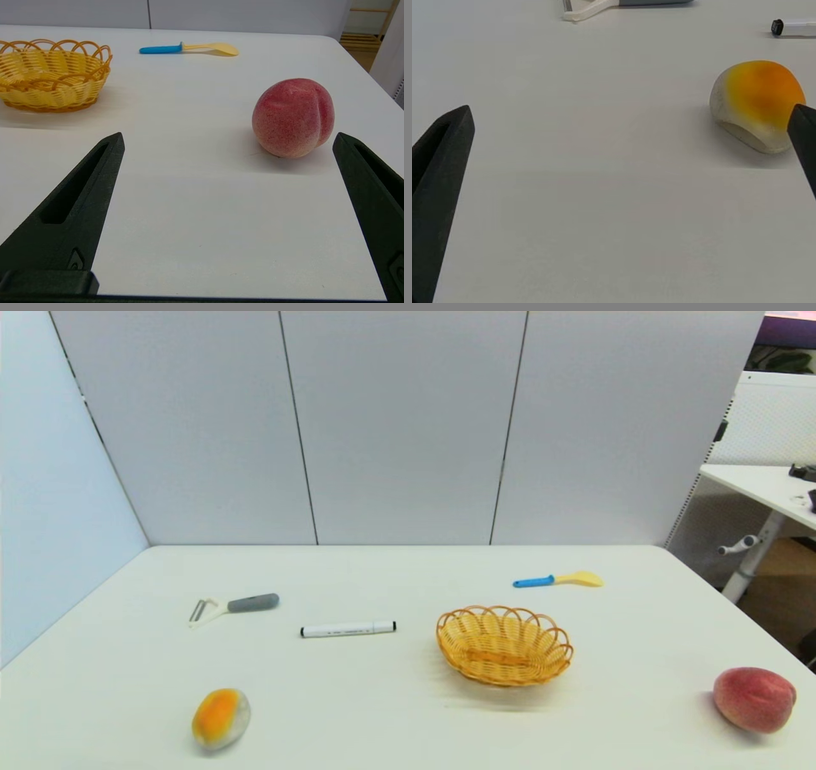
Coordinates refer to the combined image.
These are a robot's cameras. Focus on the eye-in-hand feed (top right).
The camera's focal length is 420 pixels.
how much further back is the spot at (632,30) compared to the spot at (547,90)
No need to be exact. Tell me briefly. I'd say 75 mm.
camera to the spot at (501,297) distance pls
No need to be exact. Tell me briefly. Looks like 190 mm.
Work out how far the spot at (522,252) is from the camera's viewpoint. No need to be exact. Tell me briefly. Roughly 208 mm from the viewpoint.
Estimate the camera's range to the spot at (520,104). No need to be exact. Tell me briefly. 296 mm, roughly.
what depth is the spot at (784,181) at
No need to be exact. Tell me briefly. The spot at (784,181) sits about 249 mm away.
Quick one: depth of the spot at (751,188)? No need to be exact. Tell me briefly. 245 mm.
